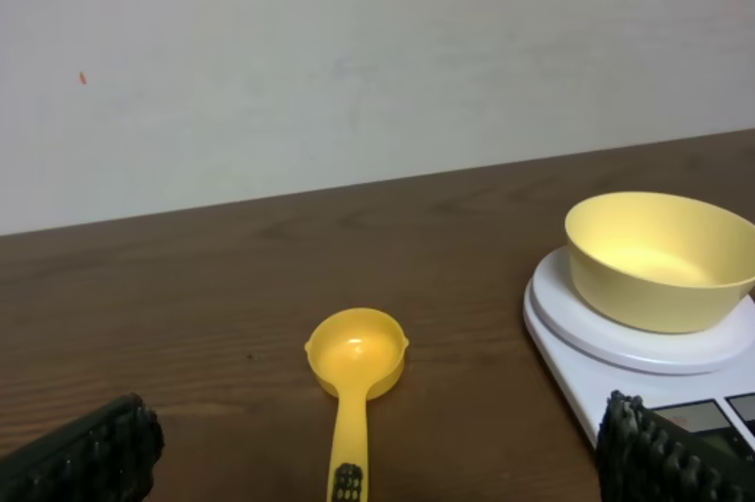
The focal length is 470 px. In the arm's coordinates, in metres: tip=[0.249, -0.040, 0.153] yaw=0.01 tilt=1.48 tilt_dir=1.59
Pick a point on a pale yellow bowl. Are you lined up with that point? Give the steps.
Pale yellow bowl: at (671, 258)
Going straight down, the gripper lands: below the image
Offset right in the image ≈ 0.200 m
Offset up in the image ≈ 0.225 m
Image right, in the arm's axes = (cos(yaw), sin(yaw)) = (cos(0.01), sin(0.01)) = (1.000, 0.010)
Image up, in the arm's axes = (-sin(yaw), cos(yaw)) = (-0.010, 1.000)
Move = offset right × image right + offset up × image up = 0.200 × (1.000, 0.010) + 0.225 × (-0.010, 1.000) = (0.198, 0.227) m
Goal = tip + move = (0.249, -0.040) + (0.198, 0.227) = (0.447, 0.187) m
Distance to move = √(0.198² + 0.227²) = 0.301 m
Lined up (within 0.02 m)? 0.301 ≥ 0.02, so no
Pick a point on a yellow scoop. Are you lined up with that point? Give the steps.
Yellow scoop: at (357, 343)
Going straight down, the gripper lands: below the image
Offset right in the image ≈ -0.028 m
Offset up in the image ≈ 0.191 m
Image right, in the arm's axes = (cos(yaw), sin(yaw)) = (cos(0.01), sin(0.01)) = (1.000, 0.010)
Image up, in the arm's axes = (-sin(yaw), cos(yaw)) = (-0.010, 1.000)
Move = offset right × image right + offset up × image up = -0.028 × (1.000, 0.010) + 0.191 × (-0.010, 1.000) = (-0.030, 0.191) m
Goal = tip + move = (0.249, -0.040) + (-0.030, 0.191) = (0.219, 0.151) m
Distance to move = √((-0.030)² + 0.191²) = 0.193 m
Lined up (within 0.02 m)? 0.193 ≥ 0.02, so no
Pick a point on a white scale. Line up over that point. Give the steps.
White scale: at (729, 379)
Going straight down, the gripper lands: below the image
Offset right in the image ≈ 0.191 m
Offset up in the image ≈ 0.132 m
Image right, in the arm's axes = (cos(yaw), sin(yaw)) = (cos(0.01), sin(0.01)) = (1.000, 0.010)
Image up, in the arm's axes = (-sin(yaw), cos(yaw)) = (-0.010, 1.000)
Move = offset right × image right + offset up × image up = 0.191 × (1.000, 0.010) + 0.132 × (-0.010, 1.000) = (0.190, 0.134) m
Goal = tip + move = (0.249, -0.040) + (0.190, 0.134) = (0.439, 0.094) m
Distance to move = √(0.190² + 0.134²) = 0.232 m
Lined up before the move (within 0.02 m)? 0.232 ≥ 0.02, so no
